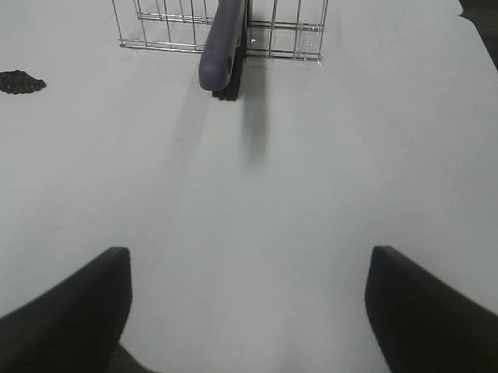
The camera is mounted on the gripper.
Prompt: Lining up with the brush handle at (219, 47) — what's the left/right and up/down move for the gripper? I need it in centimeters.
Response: left by 2.1, then up by 5.3

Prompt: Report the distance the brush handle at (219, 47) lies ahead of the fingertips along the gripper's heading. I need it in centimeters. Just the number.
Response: 26.7

